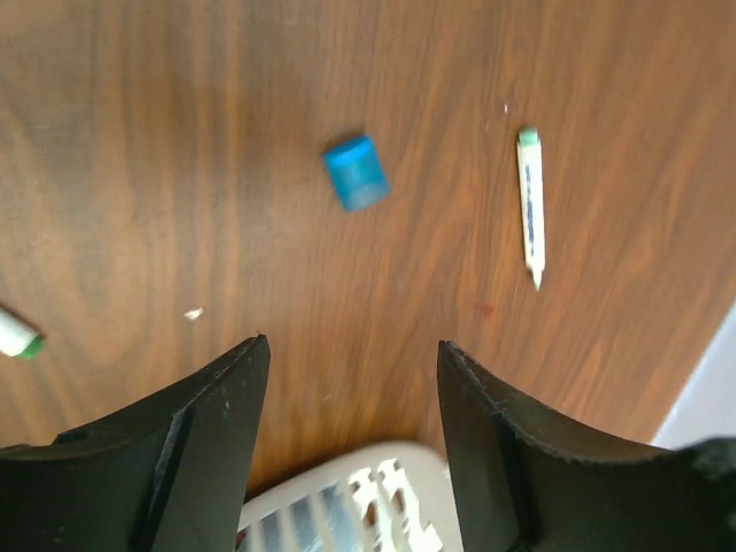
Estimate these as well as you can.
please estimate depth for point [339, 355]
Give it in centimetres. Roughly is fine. 29 centimetres
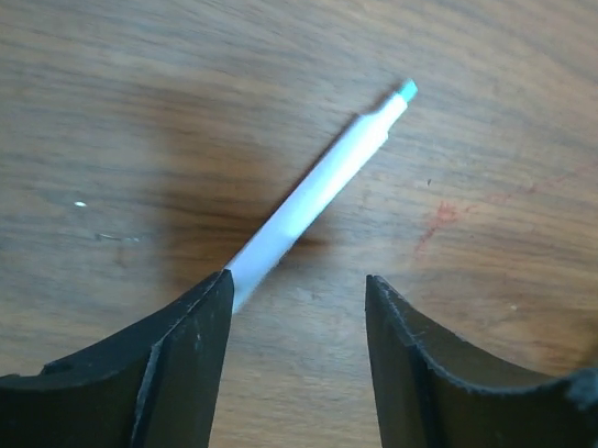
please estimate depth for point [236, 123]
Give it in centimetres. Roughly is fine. 15 centimetres
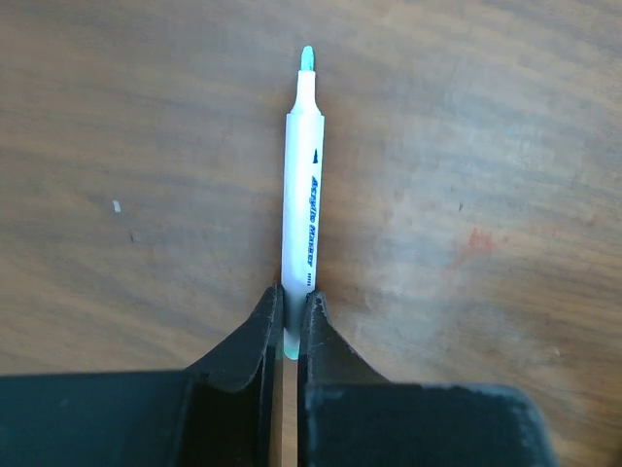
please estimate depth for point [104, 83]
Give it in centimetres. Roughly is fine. 13 centimetres
